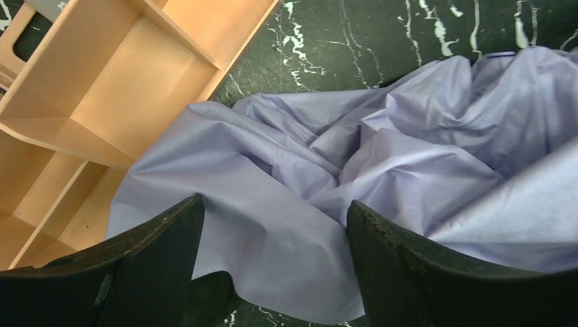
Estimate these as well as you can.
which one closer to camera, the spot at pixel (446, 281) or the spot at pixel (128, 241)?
the spot at pixel (446, 281)
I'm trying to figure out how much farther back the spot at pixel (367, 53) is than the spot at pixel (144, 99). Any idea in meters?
0.050 m
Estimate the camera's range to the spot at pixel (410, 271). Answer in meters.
0.078 m
